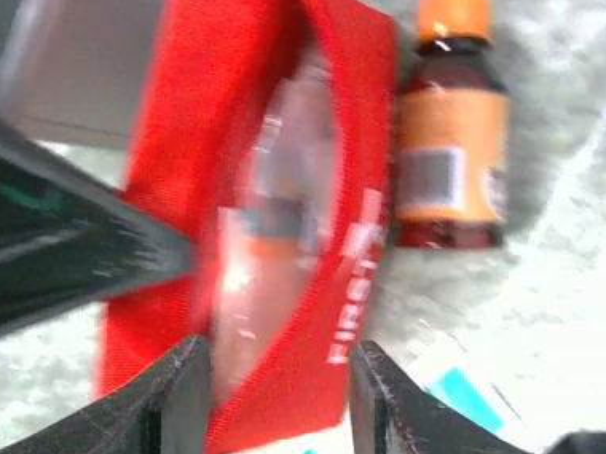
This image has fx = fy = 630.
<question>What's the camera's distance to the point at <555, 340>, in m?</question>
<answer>0.262 m.</answer>
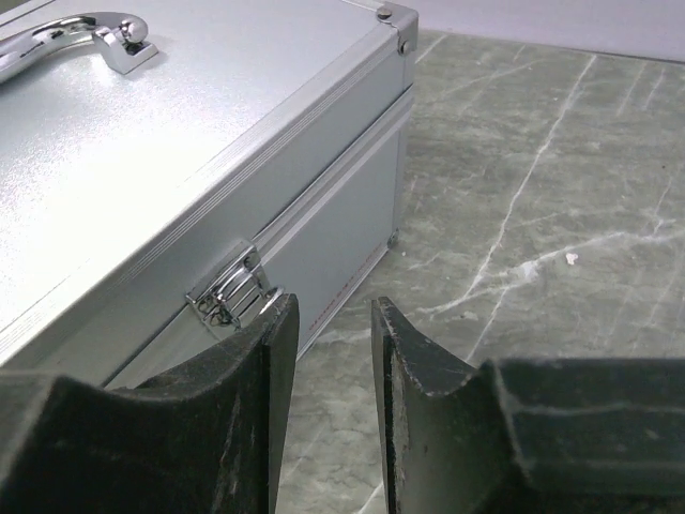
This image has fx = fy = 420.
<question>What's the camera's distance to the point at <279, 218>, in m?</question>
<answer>0.160 m.</answer>
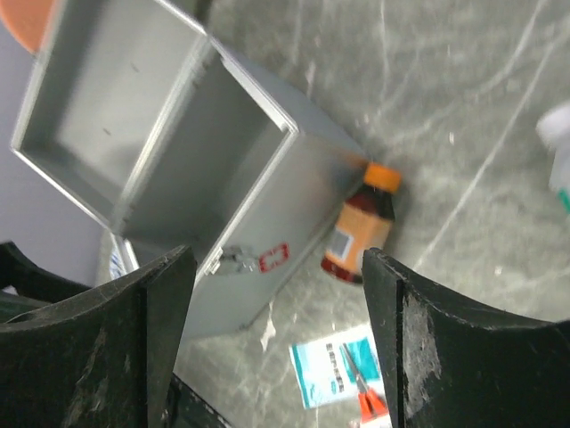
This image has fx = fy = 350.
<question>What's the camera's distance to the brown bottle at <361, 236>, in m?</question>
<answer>0.281 m.</answer>
